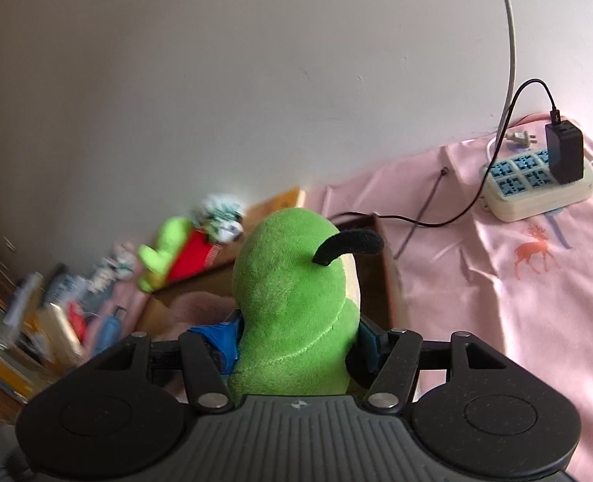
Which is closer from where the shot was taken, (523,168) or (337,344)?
(337,344)

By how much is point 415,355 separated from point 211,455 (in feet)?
0.196

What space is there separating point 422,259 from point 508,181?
6.04 inches

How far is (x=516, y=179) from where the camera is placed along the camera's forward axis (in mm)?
272

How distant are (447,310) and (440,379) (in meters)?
0.080

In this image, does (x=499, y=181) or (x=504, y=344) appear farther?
(x=499, y=181)

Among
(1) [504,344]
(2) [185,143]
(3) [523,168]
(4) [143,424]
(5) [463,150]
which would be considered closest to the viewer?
(4) [143,424]

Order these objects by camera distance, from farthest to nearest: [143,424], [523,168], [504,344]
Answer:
1. [523,168]
2. [504,344]
3. [143,424]

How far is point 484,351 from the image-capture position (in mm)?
70

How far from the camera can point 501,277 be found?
236mm

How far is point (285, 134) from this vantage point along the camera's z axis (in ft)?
1.627

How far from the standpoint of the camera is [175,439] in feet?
0.140

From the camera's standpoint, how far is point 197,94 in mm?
458

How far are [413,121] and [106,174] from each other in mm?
709

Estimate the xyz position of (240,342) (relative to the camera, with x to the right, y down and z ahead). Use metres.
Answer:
(-0.020, 0.037, 0.098)

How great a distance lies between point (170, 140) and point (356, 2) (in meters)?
0.434

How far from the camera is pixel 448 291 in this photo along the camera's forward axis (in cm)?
26.7

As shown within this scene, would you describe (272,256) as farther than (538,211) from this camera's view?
No

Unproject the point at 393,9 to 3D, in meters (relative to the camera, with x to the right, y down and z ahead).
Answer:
(0.145, -0.354, 0.313)

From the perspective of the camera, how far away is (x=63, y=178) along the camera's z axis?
63.0 cm

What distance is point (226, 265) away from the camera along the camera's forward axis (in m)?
0.315

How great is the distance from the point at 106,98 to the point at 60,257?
840 millimetres

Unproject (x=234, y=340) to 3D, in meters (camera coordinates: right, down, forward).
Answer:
(-0.023, 0.036, 0.099)
